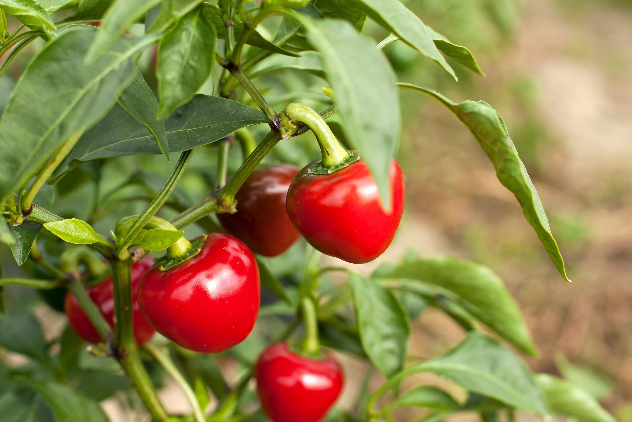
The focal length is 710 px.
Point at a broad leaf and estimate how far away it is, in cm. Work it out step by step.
Location: (178, 129)
Opposite edges: (53, 175), (260, 110)
Size in the image = √((260 − 53)² + (175 − 110)²) = 217 px
Physical size ≈ 6.9 cm
Distance from the camera = focal length × physical size / size in the image = 710 × 6.9 / 217 = 22.6 cm
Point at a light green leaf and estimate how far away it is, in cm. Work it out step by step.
Location: (502, 162)
Opposite edges: (414, 85), (570, 280)
Size in the image = √((570 − 414)² + (280 − 85)²) = 250 px
Physical size ≈ 7.4 cm
Distance from the camera = focal length × physical size / size in the image = 710 × 7.4 / 250 = 21.0 cm
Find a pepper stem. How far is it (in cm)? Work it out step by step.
Location: (318, 130)
Opposite edges: (286, 106), (344, 160)
Size in the image = √((344 − 286)² + (160 − 106)²) = 79 px
Physical size ≈ 2.6 cm
Distance from the camera = focal length × physical size / size in the image = 710 × 2.6 / 79 = 23.4 cm
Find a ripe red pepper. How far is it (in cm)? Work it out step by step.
Location: (205, 296)
Opposite edges: (152, 325), (257, 267)
Size in the image = √((257 − 152)² + (325 − 267)²) = 120 px
Physical size ≈ 4.1 cm
Distance from the camera = focal length × physical size / size in the image = 710 × 4.1 / 120 = 24.3 cm
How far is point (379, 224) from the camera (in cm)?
22.9
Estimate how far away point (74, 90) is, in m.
0.18
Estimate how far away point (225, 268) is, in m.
0.24
